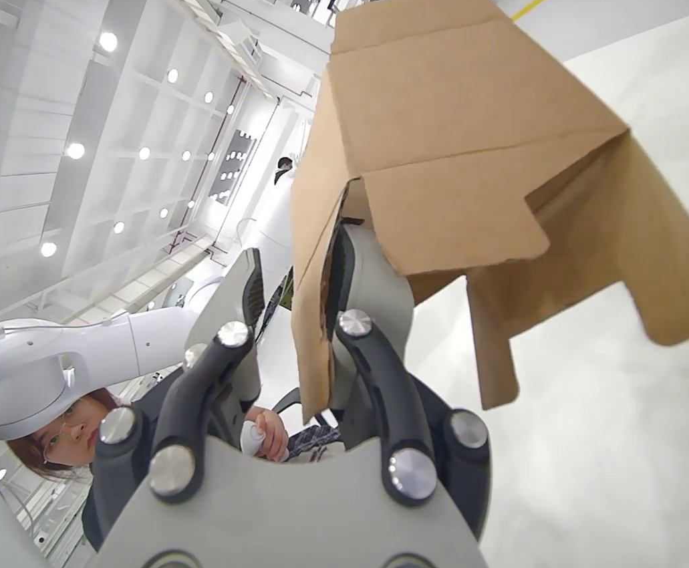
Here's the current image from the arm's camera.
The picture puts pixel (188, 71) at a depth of 4.8 meters.
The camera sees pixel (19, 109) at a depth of 2.6 meters.
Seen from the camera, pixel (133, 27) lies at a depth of 3.4 meters.
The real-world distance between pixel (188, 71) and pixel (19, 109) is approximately 2.9 meters.
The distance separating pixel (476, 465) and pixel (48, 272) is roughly 5.9 meters.
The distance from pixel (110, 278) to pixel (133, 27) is 4.2 meters.
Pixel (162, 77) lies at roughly 4.3 meters from the camera.
